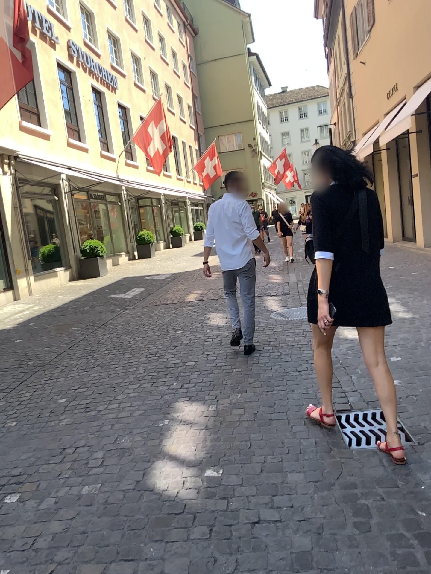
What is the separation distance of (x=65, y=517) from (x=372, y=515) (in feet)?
4.64

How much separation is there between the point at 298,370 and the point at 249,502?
6.50 feet

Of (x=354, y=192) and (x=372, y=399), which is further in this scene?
(x=372, y=399)

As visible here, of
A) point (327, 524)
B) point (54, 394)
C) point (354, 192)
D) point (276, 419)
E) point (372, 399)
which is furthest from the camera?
point (54, 394)

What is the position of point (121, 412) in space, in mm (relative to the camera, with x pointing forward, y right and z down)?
(3562, -708, 948)

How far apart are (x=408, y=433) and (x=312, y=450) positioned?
2.24 feet

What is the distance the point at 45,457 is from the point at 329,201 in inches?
90.5

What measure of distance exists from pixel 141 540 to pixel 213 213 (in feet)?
10.2

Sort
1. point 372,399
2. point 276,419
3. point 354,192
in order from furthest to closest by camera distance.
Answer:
1. point 372,399
2. point 276,419
3. point 354,192

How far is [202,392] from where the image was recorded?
3777 mm

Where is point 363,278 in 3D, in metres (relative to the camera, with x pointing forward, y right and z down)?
(2.52, 0.77, -0.04)

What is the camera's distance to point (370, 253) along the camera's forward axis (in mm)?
2570

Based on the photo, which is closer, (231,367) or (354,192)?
(354,192)

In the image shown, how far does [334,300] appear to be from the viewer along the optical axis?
2551mm

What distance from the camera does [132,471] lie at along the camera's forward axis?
265 cm

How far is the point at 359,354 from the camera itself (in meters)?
4.12

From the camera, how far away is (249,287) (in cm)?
455

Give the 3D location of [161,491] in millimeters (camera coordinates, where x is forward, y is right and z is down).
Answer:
(2420, -277, 1041)

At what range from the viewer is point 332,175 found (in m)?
2.52

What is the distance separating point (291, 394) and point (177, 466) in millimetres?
1239

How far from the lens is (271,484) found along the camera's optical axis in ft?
7.82

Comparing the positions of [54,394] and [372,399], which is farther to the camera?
[54,394]

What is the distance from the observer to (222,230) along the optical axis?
4480 millimetres
